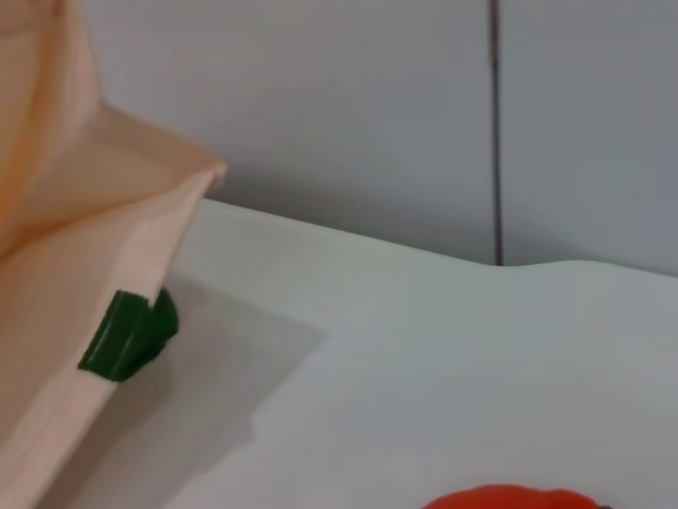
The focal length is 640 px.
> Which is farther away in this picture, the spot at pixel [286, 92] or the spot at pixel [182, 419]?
The spot at pixel [286, 92].
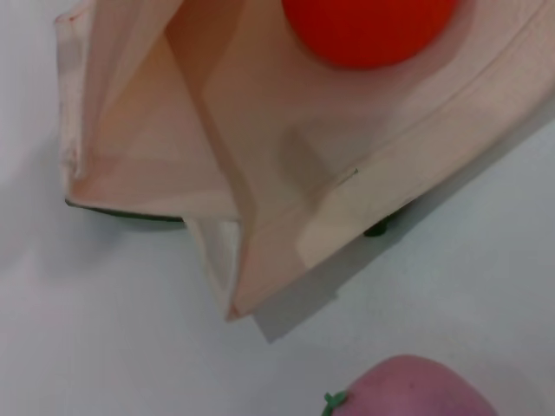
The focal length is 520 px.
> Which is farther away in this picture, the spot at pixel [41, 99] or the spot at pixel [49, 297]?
The spot at pixel [41, 99].
